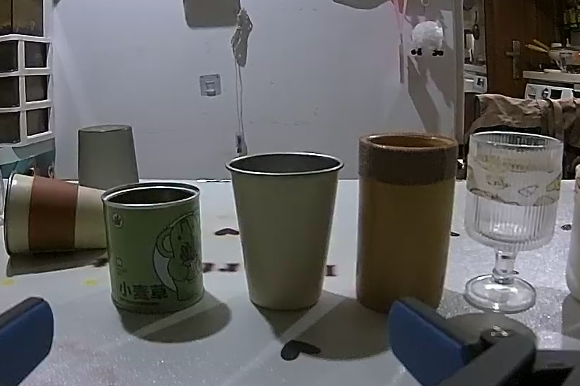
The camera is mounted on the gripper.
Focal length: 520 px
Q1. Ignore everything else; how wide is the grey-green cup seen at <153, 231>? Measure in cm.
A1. about 6.7 centimetres

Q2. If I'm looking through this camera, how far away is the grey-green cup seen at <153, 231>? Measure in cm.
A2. about 35.7 centimetres

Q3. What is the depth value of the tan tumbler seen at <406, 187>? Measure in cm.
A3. about 32.8 centimetres

